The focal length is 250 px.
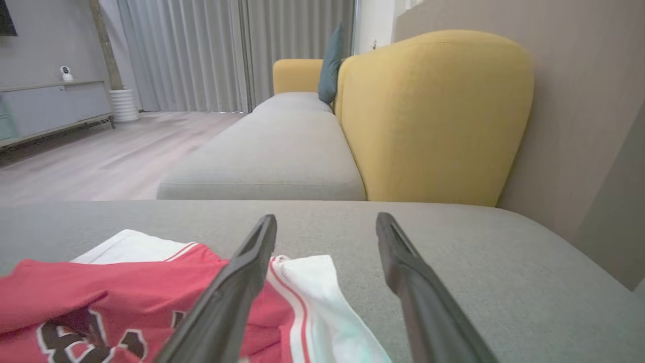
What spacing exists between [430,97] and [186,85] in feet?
12.947

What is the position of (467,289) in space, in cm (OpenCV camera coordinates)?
(16.3, 9.9, 27.6)

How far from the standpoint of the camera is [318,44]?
10.829 feet

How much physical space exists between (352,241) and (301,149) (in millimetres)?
518

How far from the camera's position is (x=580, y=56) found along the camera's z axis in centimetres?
41.5

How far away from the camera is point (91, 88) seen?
7.582ft

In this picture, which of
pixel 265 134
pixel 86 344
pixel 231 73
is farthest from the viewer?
pixel 231 73

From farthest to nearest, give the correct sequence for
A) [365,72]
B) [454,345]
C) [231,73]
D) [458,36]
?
1. [231,73]
2. [365,72]
3. [458,36]
4. [454,345]

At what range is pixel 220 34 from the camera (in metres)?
3.200

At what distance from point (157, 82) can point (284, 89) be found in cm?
209.2

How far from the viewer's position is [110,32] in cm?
289.1

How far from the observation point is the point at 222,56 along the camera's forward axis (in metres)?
3.318

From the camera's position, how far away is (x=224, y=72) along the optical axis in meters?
3.408

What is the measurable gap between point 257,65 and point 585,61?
144.04 inches

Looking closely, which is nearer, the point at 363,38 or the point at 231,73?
the point at 363,38

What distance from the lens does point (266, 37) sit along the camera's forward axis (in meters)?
3.239

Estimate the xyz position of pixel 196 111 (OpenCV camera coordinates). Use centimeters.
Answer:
(-186.5, -133.5, 362.6)

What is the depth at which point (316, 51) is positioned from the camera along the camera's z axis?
3338 mm

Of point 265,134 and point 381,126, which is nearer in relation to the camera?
point 381,126

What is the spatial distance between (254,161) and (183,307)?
543 mm

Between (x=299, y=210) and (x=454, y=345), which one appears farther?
(x=299, y=210)

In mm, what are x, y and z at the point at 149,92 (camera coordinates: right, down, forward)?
(-2477, -1573, 3480)

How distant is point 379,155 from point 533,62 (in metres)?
0.380
